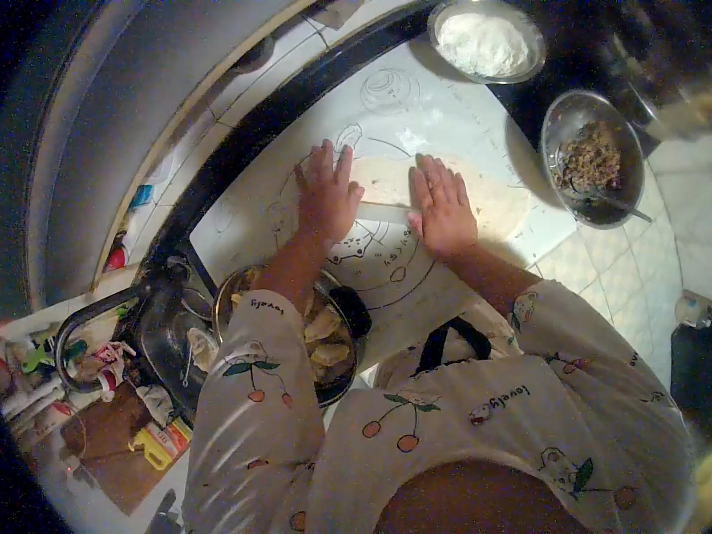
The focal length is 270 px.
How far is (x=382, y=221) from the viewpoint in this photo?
0.441 metres

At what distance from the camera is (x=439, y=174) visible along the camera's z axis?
36.8 cm

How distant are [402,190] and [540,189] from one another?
0.237 m

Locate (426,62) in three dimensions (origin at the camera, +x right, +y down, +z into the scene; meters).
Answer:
(0.110, -0.355, 0.364)

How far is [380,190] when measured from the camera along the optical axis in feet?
1.398

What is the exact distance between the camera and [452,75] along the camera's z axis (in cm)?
36.1

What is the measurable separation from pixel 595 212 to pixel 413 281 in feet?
1.204

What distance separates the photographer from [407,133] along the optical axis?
0.399 meters

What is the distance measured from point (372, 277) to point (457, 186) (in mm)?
203

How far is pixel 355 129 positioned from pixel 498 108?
249 millimetres

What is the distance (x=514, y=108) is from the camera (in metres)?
0.351

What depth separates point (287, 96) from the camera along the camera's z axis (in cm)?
38.3

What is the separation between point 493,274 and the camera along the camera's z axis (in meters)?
0.351

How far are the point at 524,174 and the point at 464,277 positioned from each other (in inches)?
8.05

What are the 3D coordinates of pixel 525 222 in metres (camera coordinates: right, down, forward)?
(0.280, -0.075, 0.386)

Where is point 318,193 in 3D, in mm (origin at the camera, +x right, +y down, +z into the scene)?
(-62, -116, 421)

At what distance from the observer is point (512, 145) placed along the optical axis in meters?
0.364
